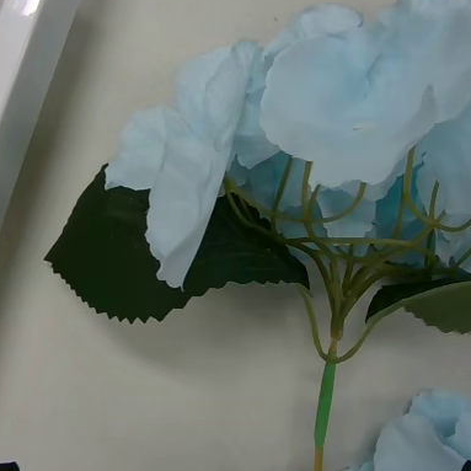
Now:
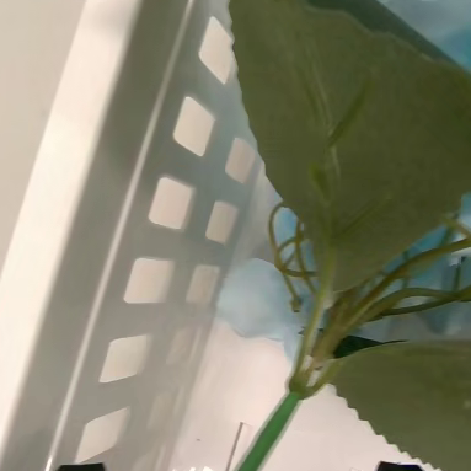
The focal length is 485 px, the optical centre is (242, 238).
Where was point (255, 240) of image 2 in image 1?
out of view
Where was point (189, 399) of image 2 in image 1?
out of view
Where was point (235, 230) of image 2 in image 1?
out of view
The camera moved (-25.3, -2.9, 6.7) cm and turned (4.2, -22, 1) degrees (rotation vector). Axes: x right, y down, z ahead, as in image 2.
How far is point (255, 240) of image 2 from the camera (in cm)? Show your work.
Match in image 1: out of view, so can't triangulate
Estimated depth ≈ 20.7 cm
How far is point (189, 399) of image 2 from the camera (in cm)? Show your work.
Match in image 1: out of view, so can't triangulate
Estimated depth ≈ 20.6 cm
